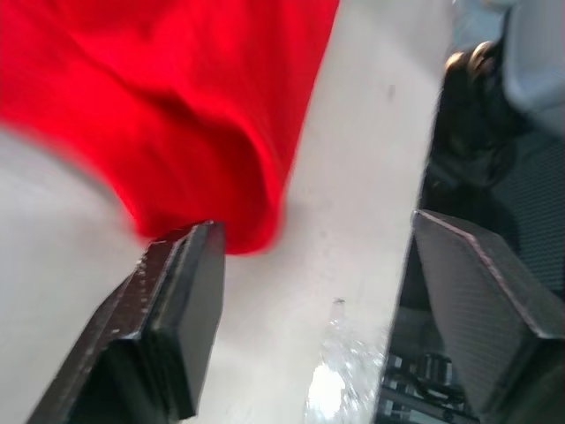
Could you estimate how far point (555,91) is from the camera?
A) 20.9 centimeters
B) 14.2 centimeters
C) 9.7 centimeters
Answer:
A
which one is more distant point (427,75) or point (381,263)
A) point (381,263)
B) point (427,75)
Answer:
B
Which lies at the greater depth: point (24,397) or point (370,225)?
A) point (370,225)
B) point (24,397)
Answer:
A
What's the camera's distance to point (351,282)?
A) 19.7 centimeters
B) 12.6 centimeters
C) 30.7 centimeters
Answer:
B
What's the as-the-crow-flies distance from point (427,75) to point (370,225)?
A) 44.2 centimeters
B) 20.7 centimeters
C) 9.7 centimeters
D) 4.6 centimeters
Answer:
C
